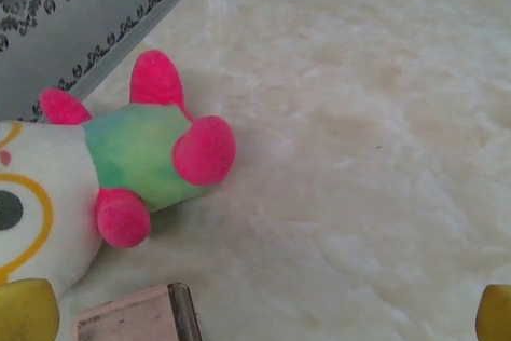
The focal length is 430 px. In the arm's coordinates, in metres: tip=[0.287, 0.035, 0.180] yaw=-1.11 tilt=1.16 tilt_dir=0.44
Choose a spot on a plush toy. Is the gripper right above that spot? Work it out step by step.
Plush toy: at (55, 178)
Spot straight below the gripper: below the image
Gap right in the image ~ -0.111 m
Gap up in the image ~ 0.102 m
Image right, in the arm's axes = (cos(yaw), sin(yaw)) = (cos(-1.11), sin(-1.11)) = (0.445, -0.896)
Image up, in the arm's axes = (-sin(yaw), cos(yaw)) = (0.896, 0.445)
Move = gap right * image right + gap up * image up = -0.111 * (0.445, -0.896) + 0.102 * (0.896, 0.445) = (0.042, 0.145) m
Target = tip + move = (0.287, 0.035) + (0.042, 0.145) = (0.329, 0.180) m
Length of the move = sqrt(0.042**2 + 0.145**2) = 0.151 m
Lined up (within 0.02 m)? 0.151 >= 0.02, so no
